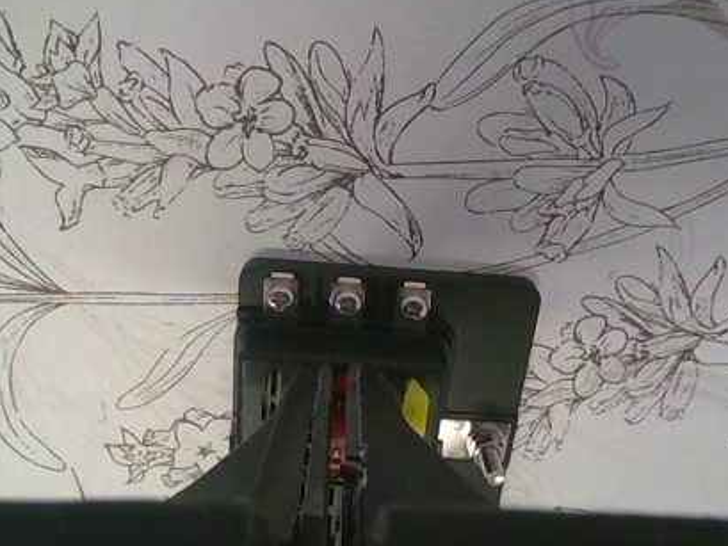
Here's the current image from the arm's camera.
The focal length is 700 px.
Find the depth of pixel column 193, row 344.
about 17.0 centimeters
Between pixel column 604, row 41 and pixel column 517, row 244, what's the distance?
about 4.7 centimeters
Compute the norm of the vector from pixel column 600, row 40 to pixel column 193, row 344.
about 11.5 centimeters
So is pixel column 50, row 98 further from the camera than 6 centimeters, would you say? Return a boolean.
true
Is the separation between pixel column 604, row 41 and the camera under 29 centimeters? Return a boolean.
true
